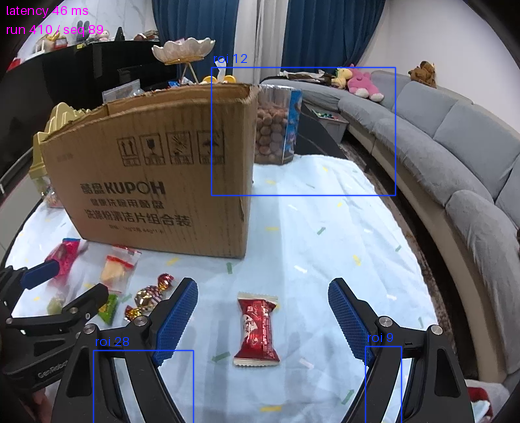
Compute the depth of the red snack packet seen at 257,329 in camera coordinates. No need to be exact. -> 14 centimeters
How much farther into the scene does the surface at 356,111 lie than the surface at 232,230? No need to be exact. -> 101 centimeters
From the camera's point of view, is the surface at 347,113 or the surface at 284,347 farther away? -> The surface at 347,113
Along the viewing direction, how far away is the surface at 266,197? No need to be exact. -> 28 centimeters
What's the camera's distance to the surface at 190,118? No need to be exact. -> 10 centimeters
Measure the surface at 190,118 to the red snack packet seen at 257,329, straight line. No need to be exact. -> 15 centimeters
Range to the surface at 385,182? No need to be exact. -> 114 centimeters
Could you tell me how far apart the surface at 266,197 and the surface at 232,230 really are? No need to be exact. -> 12 centimeters
